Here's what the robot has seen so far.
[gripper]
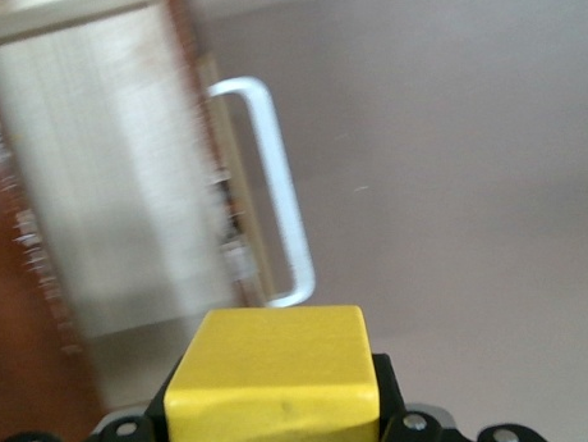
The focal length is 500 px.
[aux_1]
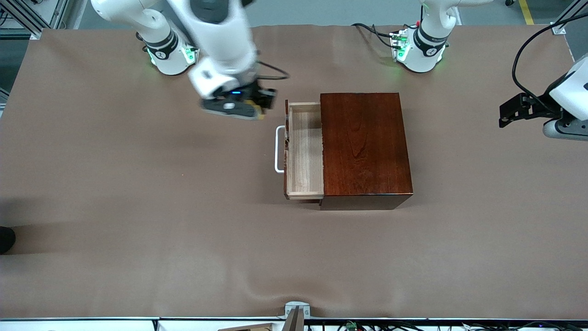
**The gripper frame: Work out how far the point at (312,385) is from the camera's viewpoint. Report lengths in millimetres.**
118

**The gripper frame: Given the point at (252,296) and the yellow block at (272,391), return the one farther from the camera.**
point at (252,296)

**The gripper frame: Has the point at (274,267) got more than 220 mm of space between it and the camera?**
Yes

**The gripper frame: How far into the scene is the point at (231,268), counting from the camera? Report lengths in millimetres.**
332

